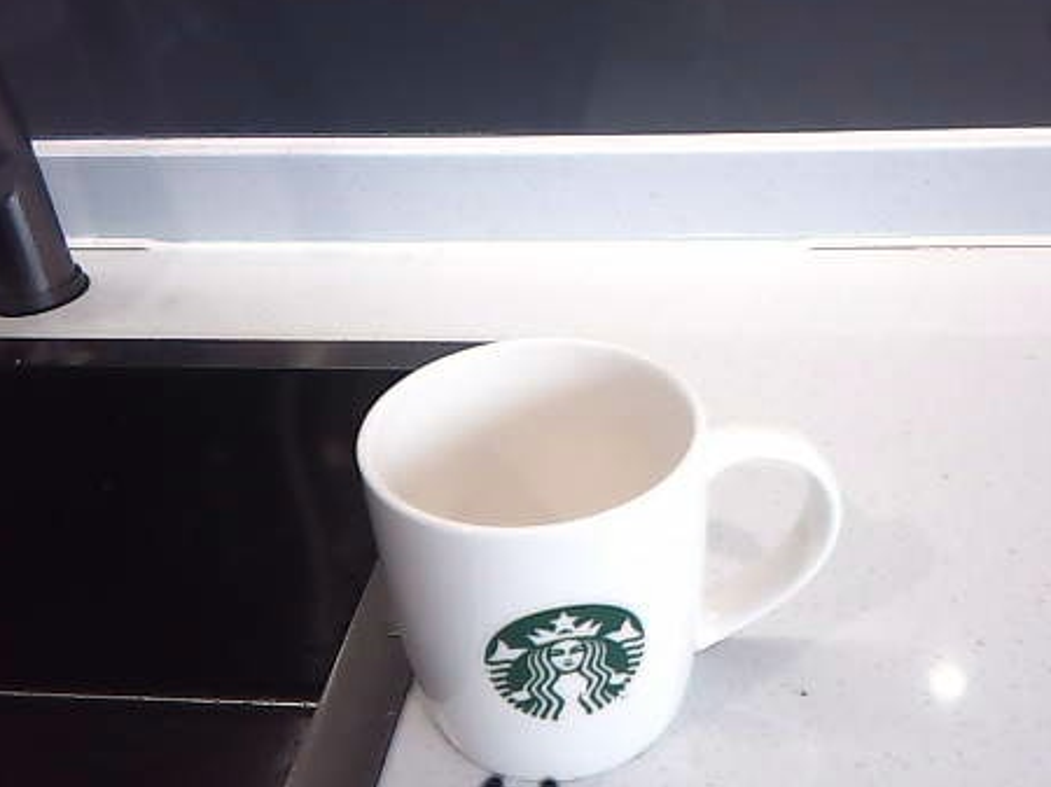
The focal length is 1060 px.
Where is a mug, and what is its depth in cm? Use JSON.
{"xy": [536, 468], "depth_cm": 30.9}
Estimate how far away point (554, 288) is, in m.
0.52
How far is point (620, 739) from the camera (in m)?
0.28
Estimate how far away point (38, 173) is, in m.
0.50
